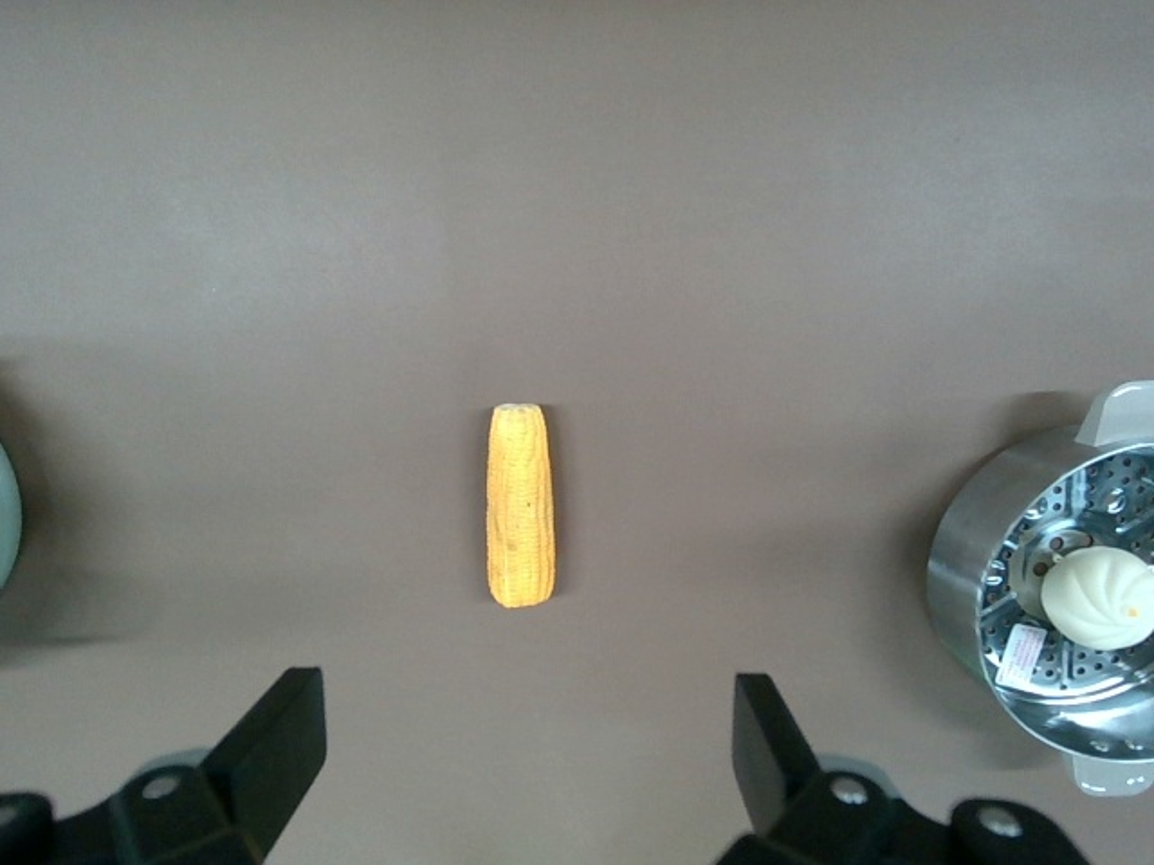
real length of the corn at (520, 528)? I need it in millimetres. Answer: 153 millimetres
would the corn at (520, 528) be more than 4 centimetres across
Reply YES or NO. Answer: YES
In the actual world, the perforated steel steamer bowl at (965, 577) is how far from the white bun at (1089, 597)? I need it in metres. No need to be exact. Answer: 0.11 metres
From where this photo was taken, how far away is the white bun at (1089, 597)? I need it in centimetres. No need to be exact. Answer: 52 centimetres
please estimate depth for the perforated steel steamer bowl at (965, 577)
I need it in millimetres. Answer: 498 millimetres
